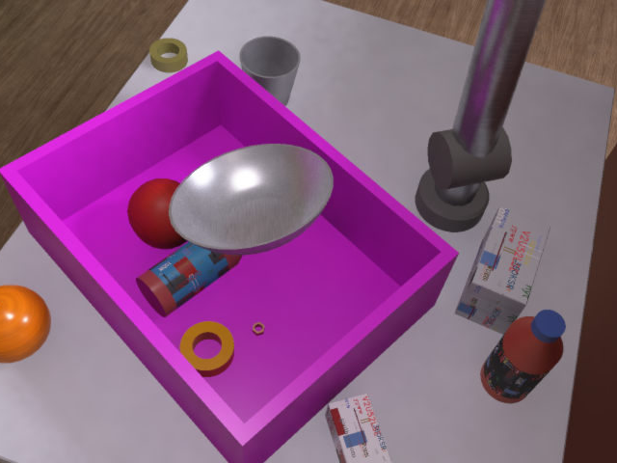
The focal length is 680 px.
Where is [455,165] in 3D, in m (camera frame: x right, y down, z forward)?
(0.170, -0.076, 0.781)

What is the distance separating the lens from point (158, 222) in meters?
0.772

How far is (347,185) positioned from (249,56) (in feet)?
0.929

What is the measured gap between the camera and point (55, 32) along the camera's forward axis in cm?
233.6

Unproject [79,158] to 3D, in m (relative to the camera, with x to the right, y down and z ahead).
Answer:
(-0.264, -0.084, 0.797)

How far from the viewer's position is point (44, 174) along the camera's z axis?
773mm

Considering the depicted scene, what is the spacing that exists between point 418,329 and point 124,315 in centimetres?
33.8

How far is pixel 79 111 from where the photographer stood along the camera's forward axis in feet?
7.044

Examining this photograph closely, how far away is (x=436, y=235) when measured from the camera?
0.730m

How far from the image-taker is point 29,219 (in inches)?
30.48

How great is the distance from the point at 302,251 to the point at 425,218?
169 millimetres

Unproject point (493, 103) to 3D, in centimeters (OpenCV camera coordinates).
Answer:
(19.8, -13.7, 72.3)

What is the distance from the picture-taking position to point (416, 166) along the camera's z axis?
93.9 cm

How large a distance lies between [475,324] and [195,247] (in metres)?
0.343

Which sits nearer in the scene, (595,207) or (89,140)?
(89,140)

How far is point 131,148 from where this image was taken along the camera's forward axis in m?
0.850

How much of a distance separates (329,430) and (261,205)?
0.841 feet

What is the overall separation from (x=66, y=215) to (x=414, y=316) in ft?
1.441

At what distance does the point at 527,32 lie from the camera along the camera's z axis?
657mm
